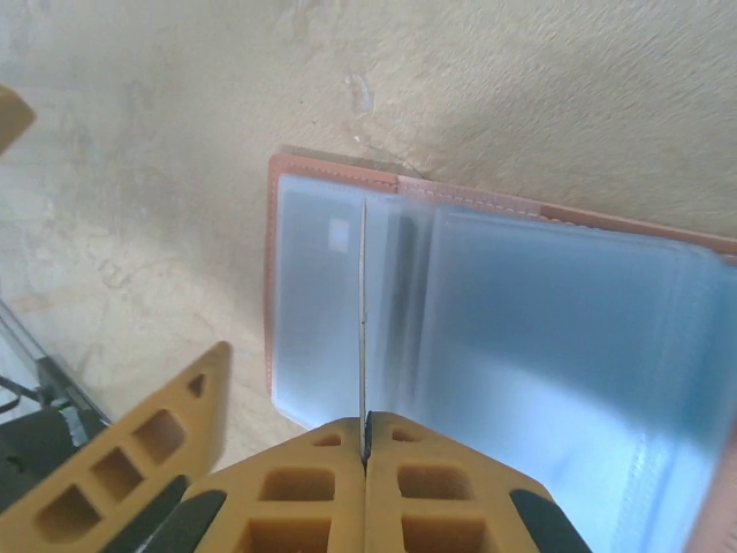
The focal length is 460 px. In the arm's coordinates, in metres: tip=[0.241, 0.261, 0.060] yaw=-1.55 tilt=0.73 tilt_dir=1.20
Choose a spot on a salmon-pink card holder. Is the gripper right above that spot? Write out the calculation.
Salmon-pink card holder: at (274, 288)
Going straight down, the gripper lands at: (463, 374)
Error right in the picture ≈ -0.085 m
Error up in the picture ≈ 0.010 m
Picture right, in the arm's axes = (cos(yaw), sin(yaw)) = (cos(-1.55), sin(-1.55)) = (0.021, -1.000)
Picture up, in the arm's axes = (-sin(yaw), cos(yaw)) = (1.000, 0.021)
Move = error right × picture right + error up × picture up = -0.085 × (0.021, -1.000) + 0.010 × (1.000, 0.021) = (0.008, 0.085) m
Target = tip + move = (0.241, 0.261) + (0.008, 0.085) = (0.249, 0.346) m
Length of the move = √(0.008² + 0.085²) = 0.085 m
Lined up (within 0.02 m)? 0.085 ≥ 0.02, so no
